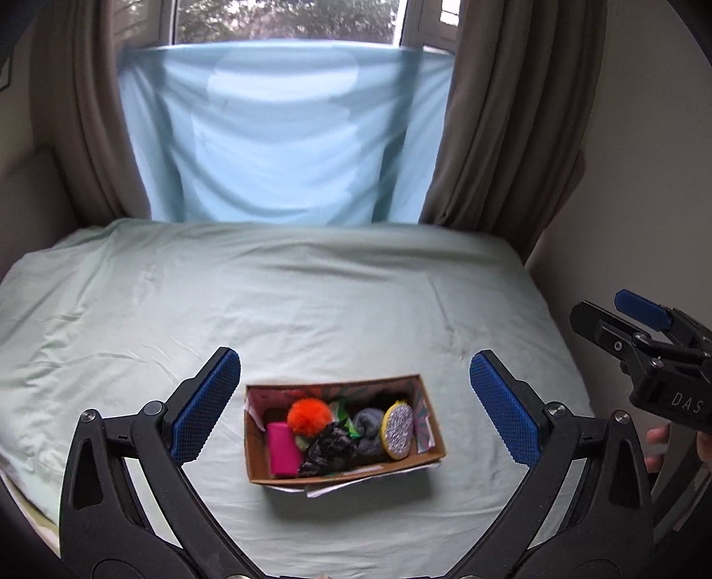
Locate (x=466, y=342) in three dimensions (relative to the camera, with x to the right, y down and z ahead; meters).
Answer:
(0.280, 0.166, 0.637)

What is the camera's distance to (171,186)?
2.972ft

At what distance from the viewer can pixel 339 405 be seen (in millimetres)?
455

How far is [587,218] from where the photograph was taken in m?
0.672

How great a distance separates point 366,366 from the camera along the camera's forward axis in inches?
22.36

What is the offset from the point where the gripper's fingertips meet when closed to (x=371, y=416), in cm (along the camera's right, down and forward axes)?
(2.7, 20.4, 29.4)

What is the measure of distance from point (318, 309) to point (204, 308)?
0.961 feet

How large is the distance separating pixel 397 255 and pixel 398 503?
645mm

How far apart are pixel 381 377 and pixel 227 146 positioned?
905 mm

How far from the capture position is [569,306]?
0.761 meters

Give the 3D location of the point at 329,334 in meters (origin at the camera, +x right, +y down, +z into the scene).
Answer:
(-0.060, 0.130, 0.612)

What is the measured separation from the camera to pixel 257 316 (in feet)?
2.021

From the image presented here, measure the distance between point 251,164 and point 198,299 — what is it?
54.8 cm

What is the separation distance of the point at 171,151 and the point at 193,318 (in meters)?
0.710

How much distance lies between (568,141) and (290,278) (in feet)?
3.432

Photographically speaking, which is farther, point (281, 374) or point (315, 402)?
point (281, 374)

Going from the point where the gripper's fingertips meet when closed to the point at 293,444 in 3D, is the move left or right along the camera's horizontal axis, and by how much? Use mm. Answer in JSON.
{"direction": "left", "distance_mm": 103}

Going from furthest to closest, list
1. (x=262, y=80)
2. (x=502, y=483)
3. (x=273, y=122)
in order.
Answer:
(x=273, y=122) → (x=262, y=80) → (x=502, y=483)

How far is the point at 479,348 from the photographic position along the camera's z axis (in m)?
0.627

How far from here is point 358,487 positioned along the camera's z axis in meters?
0.381

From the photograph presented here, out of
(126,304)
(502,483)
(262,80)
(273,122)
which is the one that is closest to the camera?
(502,483)

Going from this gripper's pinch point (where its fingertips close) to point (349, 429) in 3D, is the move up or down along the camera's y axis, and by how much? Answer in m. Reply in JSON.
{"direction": "down", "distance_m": 0.208}

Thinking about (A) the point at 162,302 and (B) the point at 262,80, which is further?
(B) the point at 262,80

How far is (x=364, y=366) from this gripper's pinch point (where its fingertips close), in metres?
0.465

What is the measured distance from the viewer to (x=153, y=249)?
0.709 m

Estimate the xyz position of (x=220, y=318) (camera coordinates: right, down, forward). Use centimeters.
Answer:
(-32.4, 9.9, 59.2)

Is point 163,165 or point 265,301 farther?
point 163,165
